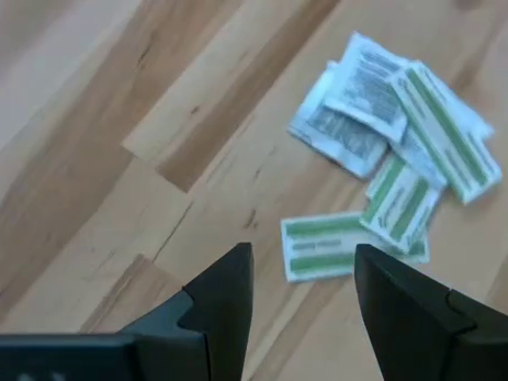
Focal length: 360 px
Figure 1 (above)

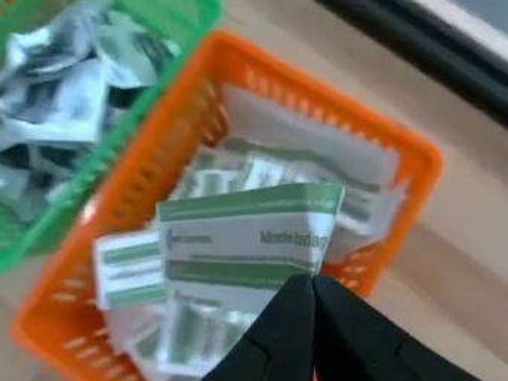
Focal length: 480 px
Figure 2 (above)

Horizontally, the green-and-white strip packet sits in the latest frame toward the left.
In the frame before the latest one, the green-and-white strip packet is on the right.
